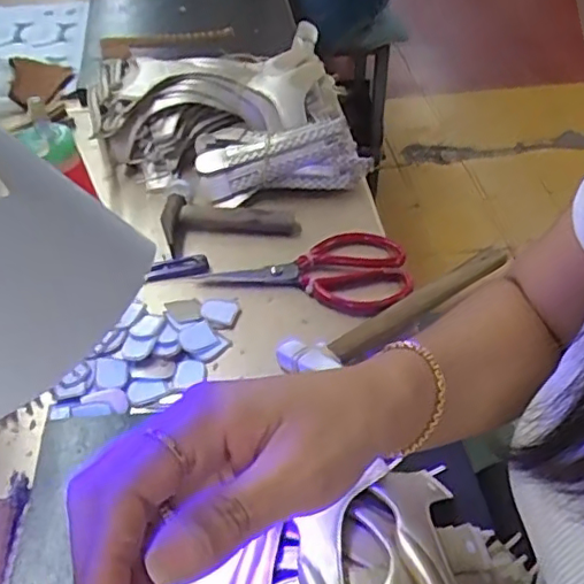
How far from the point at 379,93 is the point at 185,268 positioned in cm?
115.1

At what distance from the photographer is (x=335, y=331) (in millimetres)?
582

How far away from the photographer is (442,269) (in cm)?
164.2

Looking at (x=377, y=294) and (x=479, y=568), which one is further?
(x=377, y=294)

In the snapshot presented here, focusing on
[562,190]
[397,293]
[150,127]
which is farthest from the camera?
[562,190]

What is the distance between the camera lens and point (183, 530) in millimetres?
196

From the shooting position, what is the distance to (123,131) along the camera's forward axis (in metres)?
0.712

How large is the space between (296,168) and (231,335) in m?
0.209

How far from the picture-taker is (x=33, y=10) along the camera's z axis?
1033 millimetres

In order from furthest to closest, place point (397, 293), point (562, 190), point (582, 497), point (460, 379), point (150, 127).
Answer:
1. point (562, 190)
2. point (150, 127)
3. point (397, 293)
4. point (460, 379)
5. point (582, 497)

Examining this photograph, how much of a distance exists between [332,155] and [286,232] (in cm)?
9.7

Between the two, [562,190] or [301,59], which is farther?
[562,190]

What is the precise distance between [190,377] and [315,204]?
0.804 ft

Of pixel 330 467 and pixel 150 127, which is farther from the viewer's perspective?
pixel 150 127

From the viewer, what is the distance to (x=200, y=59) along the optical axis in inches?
29.36

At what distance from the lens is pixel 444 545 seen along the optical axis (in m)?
0.386

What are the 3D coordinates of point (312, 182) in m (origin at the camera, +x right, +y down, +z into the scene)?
(0.021, -0.116, 0.691)

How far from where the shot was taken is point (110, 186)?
2.467ft

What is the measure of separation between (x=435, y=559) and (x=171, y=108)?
1.788 ft

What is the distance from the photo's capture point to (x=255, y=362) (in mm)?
560

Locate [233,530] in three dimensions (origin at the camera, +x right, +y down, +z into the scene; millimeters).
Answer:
(-18, 72, 202)

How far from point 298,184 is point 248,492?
515 millimetres

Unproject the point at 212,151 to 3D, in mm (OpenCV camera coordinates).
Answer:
(-86, -151, 702)
